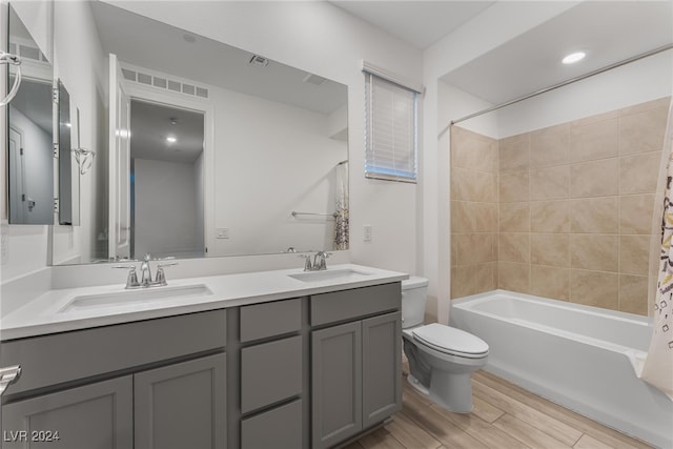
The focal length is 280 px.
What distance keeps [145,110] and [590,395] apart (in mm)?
2990

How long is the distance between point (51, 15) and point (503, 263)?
12.0 ft

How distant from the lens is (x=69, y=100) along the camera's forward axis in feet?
4.13

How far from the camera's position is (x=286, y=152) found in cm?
187

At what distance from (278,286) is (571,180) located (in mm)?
2696

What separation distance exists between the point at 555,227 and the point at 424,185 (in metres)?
1.26

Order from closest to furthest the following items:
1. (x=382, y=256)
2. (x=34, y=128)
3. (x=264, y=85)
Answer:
(x=34, y=128), (x=264, y=85), (x=382, y=256)

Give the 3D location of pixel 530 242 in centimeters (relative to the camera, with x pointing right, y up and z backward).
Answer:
(188, -17, -272)

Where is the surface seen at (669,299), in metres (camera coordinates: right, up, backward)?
(1.67, -0.37, -1.41)

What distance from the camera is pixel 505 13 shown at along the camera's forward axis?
6.38 ft

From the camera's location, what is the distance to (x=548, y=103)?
261 cm

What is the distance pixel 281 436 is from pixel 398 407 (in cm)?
71

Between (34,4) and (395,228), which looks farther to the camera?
(395,228)

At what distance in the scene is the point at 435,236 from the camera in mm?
2439

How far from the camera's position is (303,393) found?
4.09 ft

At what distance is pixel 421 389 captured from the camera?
1931 mm

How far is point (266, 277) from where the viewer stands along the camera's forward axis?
5.02 feet

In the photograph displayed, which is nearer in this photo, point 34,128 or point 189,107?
point 34,128

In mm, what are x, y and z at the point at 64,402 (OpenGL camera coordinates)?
(-783, -512, -810)

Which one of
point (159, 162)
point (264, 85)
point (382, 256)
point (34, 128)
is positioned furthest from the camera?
point (382, 256)

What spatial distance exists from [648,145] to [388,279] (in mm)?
2257

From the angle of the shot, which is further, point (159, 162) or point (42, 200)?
point (159, 162)

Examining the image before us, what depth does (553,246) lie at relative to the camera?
257cm
